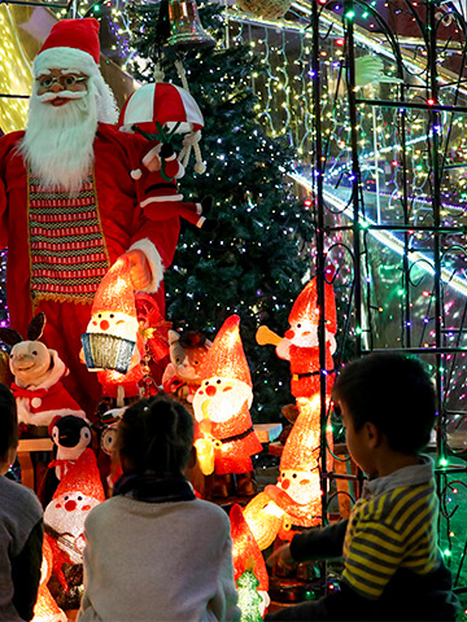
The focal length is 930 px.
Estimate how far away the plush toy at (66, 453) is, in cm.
345.3
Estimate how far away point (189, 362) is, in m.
3.852
